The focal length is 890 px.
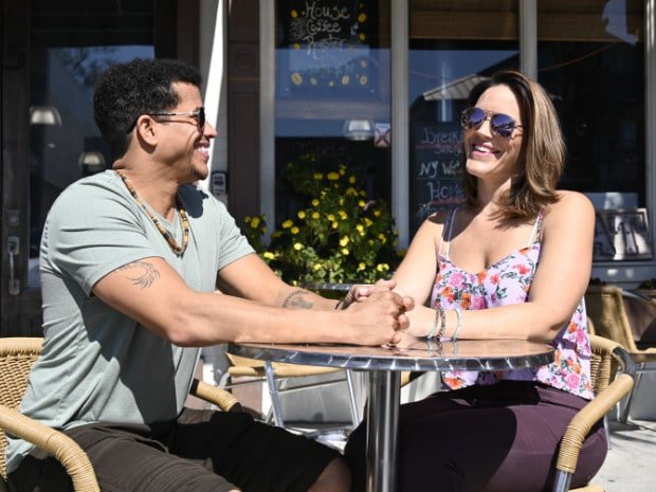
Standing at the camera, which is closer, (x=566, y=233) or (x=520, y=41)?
(x=566, y=233)

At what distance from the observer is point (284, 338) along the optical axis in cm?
203

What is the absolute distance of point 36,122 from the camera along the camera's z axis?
221 inches

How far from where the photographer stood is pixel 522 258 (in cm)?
247

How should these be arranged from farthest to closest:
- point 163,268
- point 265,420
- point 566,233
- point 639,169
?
1. point 639,169
2. point 265,420
3. point 566,233
4. point 163,268

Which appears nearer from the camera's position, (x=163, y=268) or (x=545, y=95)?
(x=163, y=268)

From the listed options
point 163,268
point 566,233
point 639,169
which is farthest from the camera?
point 639,169

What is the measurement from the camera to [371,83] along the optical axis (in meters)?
5.91

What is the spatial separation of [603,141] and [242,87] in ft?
8.10

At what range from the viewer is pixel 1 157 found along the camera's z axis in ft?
18.2

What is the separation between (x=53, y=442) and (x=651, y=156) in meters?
5.02

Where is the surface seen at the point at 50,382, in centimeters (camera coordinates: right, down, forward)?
(-65, 32, 208)

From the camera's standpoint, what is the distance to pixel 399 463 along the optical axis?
216 cm

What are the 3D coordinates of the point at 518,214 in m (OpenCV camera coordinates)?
(0.55, -0.09, 2.58)

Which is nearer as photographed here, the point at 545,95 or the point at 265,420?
the point at 545,95

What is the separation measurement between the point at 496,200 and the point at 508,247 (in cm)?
21

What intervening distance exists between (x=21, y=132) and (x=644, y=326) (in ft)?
13.1

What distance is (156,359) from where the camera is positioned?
2.17m

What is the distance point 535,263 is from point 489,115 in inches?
19.1

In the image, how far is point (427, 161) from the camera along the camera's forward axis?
19.4 ft

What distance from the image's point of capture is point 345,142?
19.1 feet

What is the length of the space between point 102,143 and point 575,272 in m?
4.00

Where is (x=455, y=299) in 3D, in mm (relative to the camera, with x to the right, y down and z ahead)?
(366, 155, 2549)
